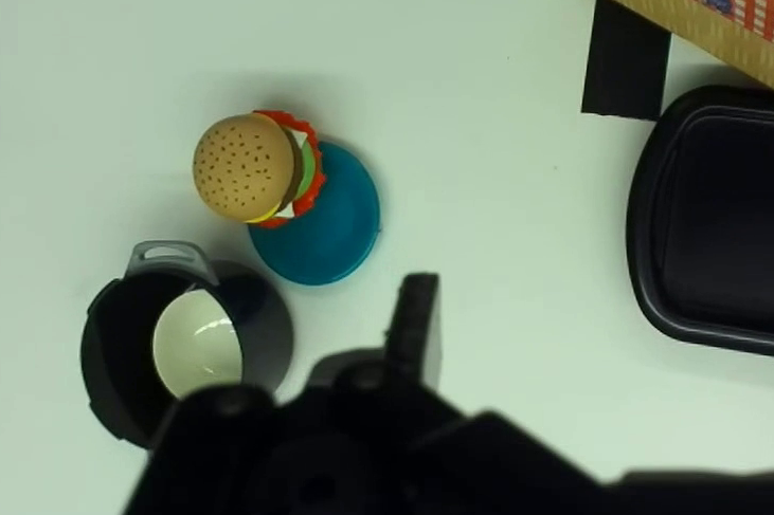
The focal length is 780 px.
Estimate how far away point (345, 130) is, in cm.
54.8
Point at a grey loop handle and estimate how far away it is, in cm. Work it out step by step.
Position in the image: (169, 255)
Opposite edges: (131, 255), (210, 264)
Span in the image = √((210 − 131)² + (264 − 255)²) = 80 px
Real span ≈ 5.1 cm
Distance = focal length × real span ÷ span in the image = 780 × 5.1 ÷ 80 = 49.7 cm
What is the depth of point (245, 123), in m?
0.496
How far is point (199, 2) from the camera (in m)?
0.568
